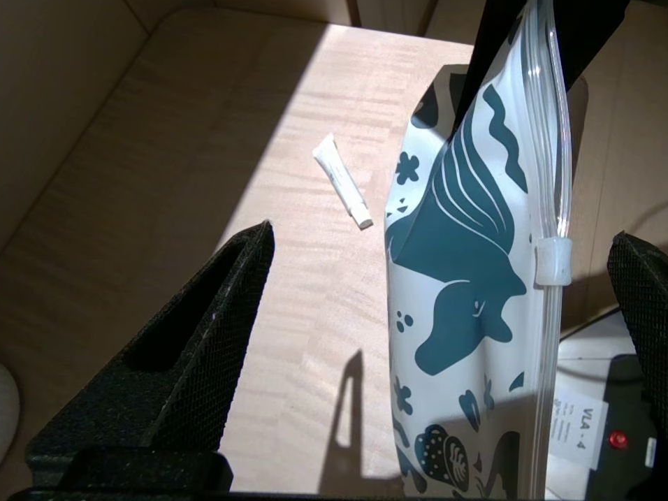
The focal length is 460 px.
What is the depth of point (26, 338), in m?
0.29
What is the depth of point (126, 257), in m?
0.30
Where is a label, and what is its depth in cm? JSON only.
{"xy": [583, 424], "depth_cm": 70.7}
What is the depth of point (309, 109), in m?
0.34
